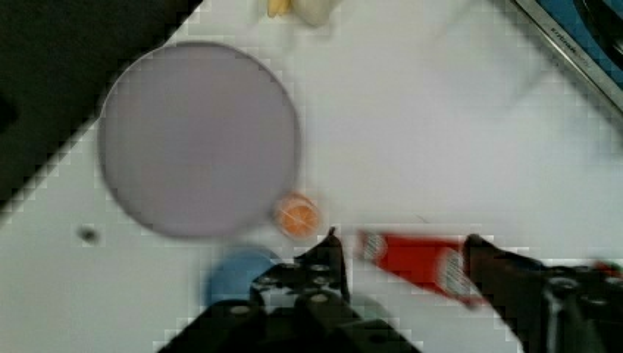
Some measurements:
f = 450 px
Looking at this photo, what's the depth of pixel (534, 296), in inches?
Around 5 inches.
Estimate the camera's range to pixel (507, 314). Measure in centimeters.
I'd say 14 centimeters.
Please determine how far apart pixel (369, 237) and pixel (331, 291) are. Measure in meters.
It's about 0.50 meters.
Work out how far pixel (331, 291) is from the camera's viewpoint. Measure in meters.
I'd estimate 0.11 meters.
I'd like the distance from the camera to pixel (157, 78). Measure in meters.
It's about 0.55 meters away.
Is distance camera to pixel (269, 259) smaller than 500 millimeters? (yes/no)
No
